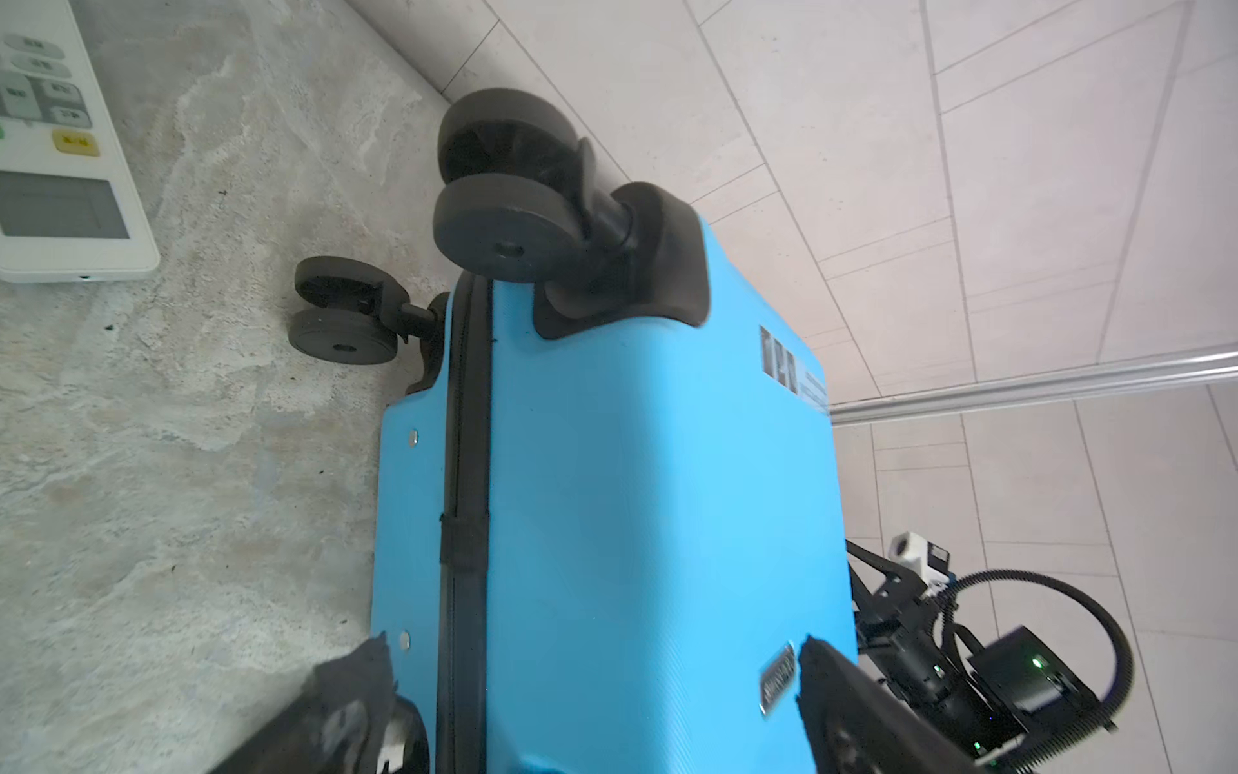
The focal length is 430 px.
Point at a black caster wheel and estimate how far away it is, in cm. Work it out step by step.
Position in the image: (505, 133)
Opposite edges: (438, 134), (578, 141)
Size in the image = sqrt((578 - 438)^2 + (141 - 134)^2) = 140 px
Real size: about 5.1 cm
Depth = focal length * real size / size in the image = 430 * 5.1 / 140 = 15.7 cm
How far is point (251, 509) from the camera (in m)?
0.242
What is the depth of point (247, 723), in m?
0.227
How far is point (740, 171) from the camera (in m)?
0.462
